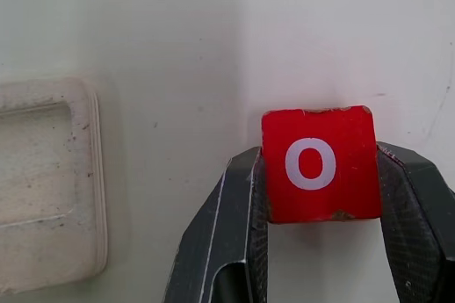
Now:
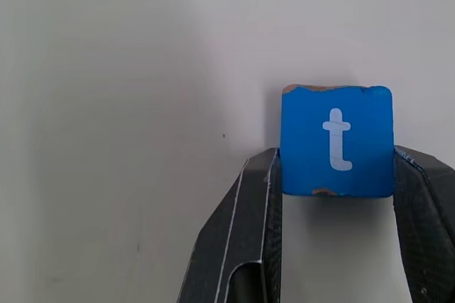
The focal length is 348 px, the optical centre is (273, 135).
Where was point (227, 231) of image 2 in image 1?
on the gripper
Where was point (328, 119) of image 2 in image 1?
moved
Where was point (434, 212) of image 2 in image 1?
on the gripper
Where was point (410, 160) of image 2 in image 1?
on the gripper
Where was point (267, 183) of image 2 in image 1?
on the gripper
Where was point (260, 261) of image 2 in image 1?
on the gripper
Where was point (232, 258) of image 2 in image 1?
on the gripper
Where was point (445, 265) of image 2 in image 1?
on the gripper
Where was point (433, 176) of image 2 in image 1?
on the gripper
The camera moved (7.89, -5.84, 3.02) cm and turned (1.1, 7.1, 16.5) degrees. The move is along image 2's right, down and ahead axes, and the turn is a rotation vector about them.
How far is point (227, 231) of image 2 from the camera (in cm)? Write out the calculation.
Match in image 1: it moves with the camera, so can't triangulate
Depth ≈ 6.6 cm
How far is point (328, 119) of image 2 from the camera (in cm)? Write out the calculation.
Match in image 1: it moved, so can't triangulate
Depth ≈ 9.8 cm
